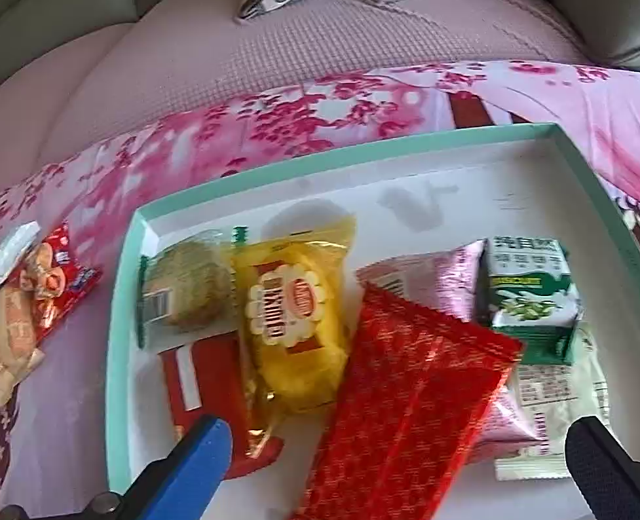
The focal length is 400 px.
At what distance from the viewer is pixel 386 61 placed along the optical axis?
0.35 meters

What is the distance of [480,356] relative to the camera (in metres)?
0.13

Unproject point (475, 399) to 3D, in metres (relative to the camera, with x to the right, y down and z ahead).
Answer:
(0.054, 0.049, 0.127)

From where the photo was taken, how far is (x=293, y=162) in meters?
0.24

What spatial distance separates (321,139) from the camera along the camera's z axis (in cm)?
29.0

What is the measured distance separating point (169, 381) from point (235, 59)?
1.141ft

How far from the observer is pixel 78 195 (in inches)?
13.06

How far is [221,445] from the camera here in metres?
0.10

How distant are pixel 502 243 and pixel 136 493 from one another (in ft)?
0.60

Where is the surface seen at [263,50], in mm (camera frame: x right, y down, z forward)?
(-69, -225, 393)

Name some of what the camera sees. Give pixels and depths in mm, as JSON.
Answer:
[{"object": "tray", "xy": [638, 262], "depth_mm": 166}]

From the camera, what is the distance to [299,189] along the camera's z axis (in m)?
0.26

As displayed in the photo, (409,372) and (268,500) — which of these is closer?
(409,372)

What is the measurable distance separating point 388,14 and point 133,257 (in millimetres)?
354

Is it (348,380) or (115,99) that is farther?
(115,99)

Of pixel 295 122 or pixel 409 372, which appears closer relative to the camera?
pixel 409 372

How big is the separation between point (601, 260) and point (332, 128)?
0.21 meters

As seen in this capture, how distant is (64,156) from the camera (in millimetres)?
407
